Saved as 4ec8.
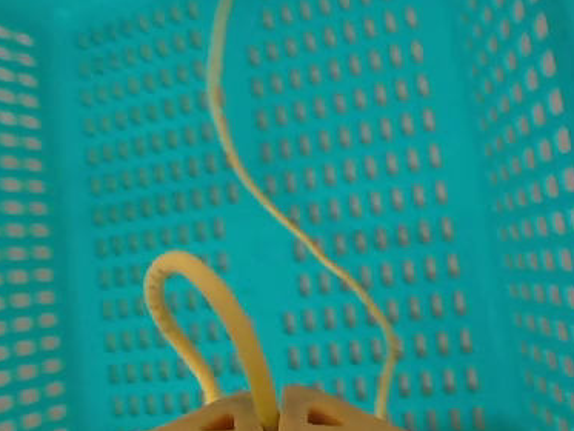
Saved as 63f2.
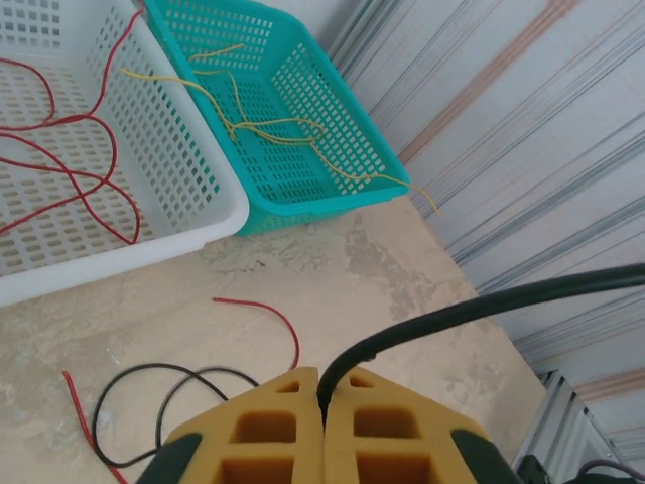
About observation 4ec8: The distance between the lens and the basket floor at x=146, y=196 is 0.287 m.
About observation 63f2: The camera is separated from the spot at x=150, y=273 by 0.378 m.
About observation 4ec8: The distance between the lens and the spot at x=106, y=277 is 0.293 m.
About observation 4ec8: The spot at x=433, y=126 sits 0.252 m from the camera.
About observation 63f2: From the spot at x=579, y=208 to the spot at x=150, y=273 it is 0.620 m.
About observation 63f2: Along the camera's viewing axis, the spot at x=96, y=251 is 0.354 m out.
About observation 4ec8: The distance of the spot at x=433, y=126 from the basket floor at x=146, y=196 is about 0.135 m.
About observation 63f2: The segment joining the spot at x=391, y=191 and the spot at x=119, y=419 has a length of 0.370 m.
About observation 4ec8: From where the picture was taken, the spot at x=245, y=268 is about 0.271 m away.
